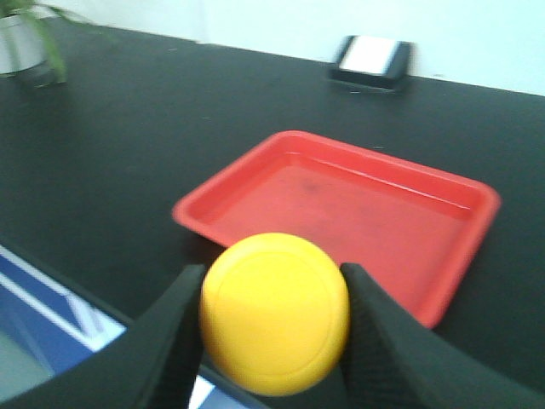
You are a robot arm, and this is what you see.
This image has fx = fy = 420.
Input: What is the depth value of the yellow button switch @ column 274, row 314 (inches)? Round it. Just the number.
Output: 4
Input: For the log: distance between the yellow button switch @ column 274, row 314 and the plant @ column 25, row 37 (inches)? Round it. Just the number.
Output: 48
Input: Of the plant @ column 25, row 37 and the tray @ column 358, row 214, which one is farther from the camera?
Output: plant
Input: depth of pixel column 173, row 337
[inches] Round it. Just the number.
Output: 3
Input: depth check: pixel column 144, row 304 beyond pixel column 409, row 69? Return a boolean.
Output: False
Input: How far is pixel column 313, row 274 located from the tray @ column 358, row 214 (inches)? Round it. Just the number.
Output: 18
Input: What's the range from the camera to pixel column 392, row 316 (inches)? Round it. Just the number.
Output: 3
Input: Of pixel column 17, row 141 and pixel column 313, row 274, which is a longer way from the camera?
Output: pixel column 17, row 141
